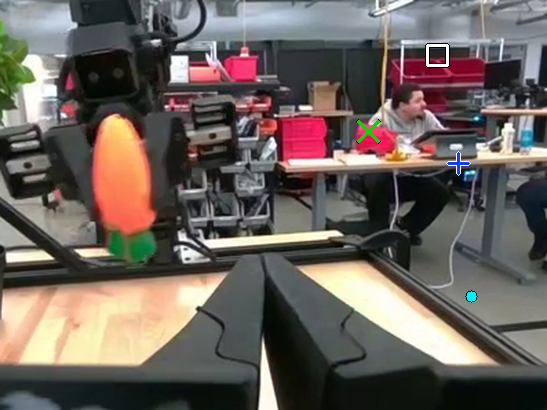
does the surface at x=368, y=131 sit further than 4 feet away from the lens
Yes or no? Yes.
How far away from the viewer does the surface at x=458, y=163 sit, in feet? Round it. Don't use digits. Eight feet.
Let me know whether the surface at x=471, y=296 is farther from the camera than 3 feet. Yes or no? Yes.
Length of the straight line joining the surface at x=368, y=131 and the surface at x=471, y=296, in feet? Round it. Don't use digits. Three feet.
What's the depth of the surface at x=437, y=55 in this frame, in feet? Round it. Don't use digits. Fifteen feet.
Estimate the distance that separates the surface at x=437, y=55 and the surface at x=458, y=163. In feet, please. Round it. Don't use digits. Nine feet.
